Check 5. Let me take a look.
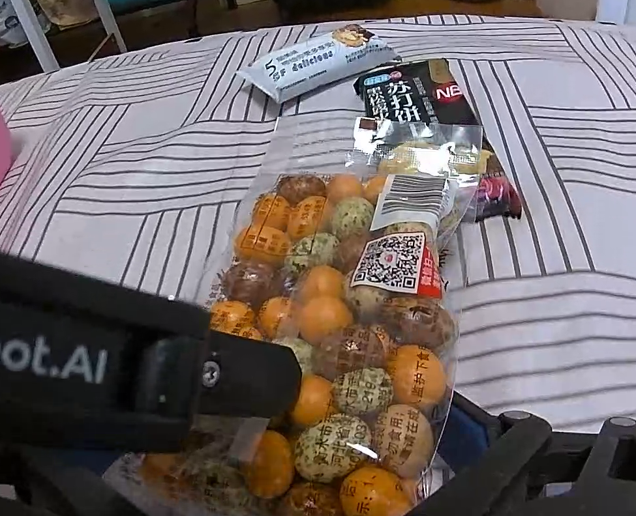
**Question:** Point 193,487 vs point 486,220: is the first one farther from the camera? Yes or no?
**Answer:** no

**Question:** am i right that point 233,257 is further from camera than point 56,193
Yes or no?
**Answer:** no

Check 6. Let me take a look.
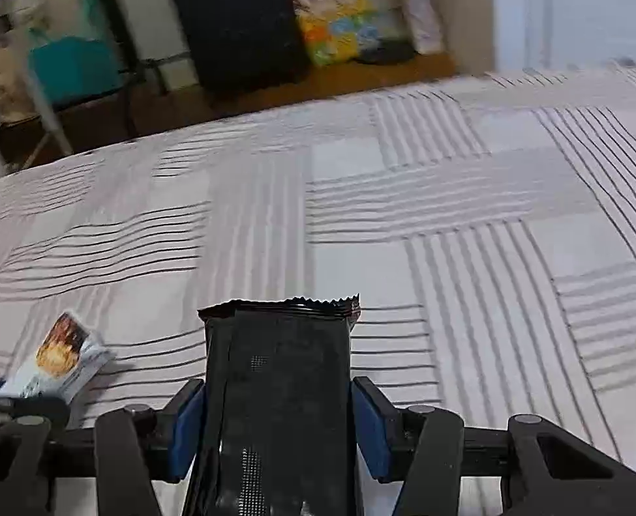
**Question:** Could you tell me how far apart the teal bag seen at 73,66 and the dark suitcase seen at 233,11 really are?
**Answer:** 50.1 cm

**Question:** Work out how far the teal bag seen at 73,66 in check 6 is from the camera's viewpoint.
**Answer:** 121.1 cm

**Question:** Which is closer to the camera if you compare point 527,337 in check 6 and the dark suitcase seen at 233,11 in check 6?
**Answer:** point 527,337 in check 6

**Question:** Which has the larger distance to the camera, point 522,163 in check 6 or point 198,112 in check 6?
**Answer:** point 198,112 in check 6

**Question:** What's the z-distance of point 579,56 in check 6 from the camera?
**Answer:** 111.3 cm

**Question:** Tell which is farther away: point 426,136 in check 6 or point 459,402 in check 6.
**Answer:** point 426,136 in check 6

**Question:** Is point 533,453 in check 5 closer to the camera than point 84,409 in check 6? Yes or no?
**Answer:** yes

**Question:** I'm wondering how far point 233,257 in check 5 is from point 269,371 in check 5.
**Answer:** 7.0 cm

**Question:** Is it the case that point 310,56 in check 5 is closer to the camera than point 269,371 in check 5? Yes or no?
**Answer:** no

